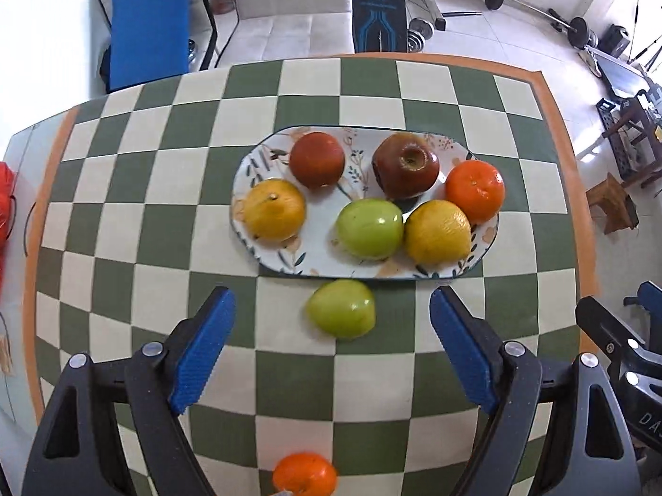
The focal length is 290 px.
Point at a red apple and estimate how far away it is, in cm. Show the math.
Position in the image: (406, 167)
Edges: (387, 137), (421, 193)
Size in pixels = sqrt((421 - 387)**2 + (193 - 137)**2) = 66 px
Real size ~ 6.0 cm
Distance = focal length * real size / size in pixels = 290 * 6.0 / 66 = 26.4 cm
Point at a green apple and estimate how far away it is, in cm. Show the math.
Position in the image: (370, 226)
Edges: (336, 229), (403, 229)
Size in pixels = 403 - 336 = 67 px
Real size ~ 5.8 cm
Distance = focal length * real size / size in pixels = 290 * 5.8 / 67 = 25.1 cm
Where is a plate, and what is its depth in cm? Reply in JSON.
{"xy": [314, 252], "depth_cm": 27.9}
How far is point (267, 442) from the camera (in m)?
0.225
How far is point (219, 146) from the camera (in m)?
0.329
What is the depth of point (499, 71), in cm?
37.0
